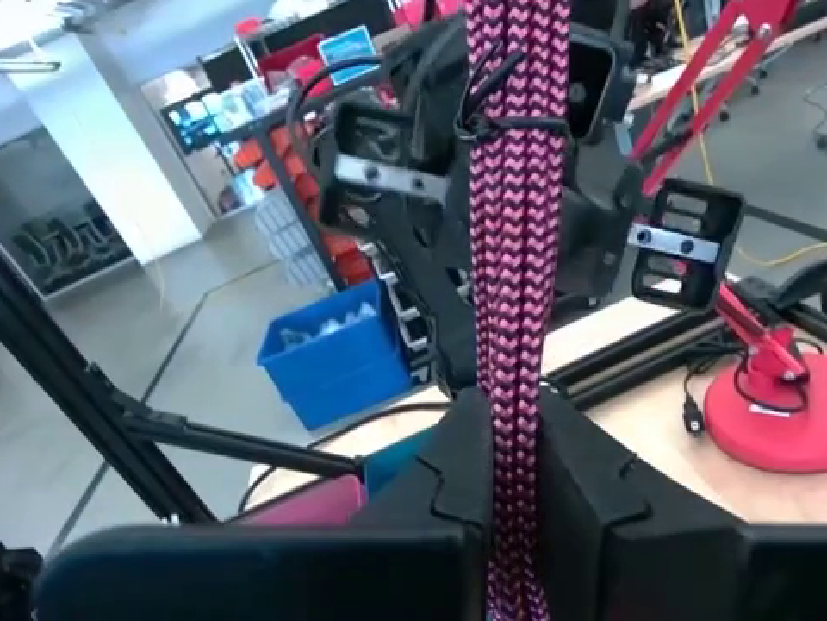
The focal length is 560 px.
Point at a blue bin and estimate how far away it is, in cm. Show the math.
Position in the image: (338, 373)
Edges: (274, 382), (394, 333)
Size in the image = √((394 − 274)² + (382 − 333)²) = 130 px
Real size ≈ 52.9 cm
Distance from the camera = focal length × real size ÷ size in the image = 560 × 52.9 ÷ 130 = 227.9 cm
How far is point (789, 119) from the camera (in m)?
3.28
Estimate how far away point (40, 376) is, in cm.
51.0
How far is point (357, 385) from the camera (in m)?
2.32
